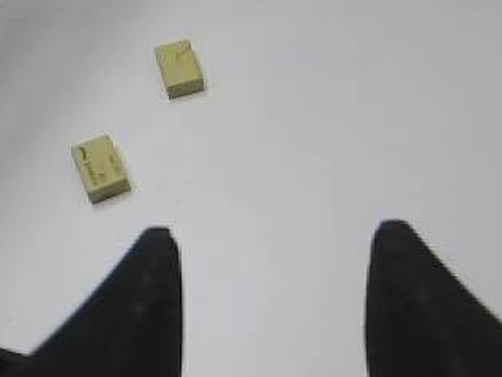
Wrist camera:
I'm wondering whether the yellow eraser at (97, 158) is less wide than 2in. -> Yes.
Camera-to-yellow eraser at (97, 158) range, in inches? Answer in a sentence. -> In this image, the depth of the yellow eraser at (97, 158) is roughly 15in.
